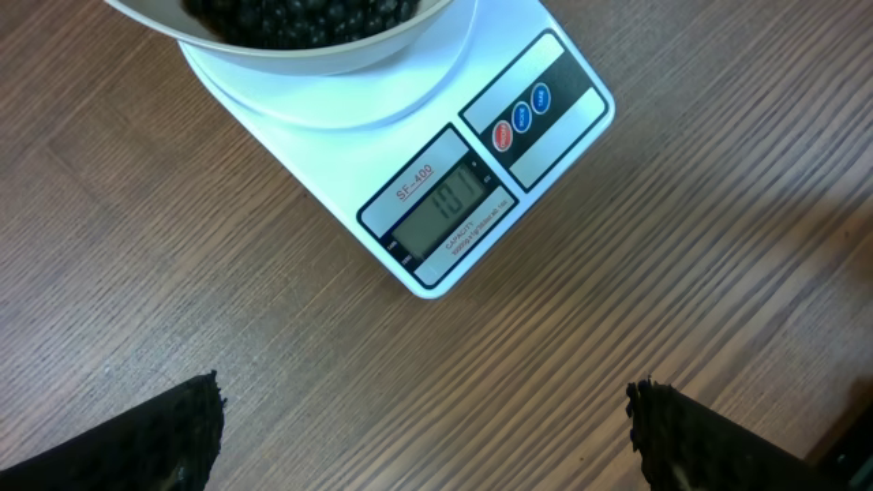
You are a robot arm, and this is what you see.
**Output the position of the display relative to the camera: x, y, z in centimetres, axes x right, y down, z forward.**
(0.3, -2.1, 22.7)

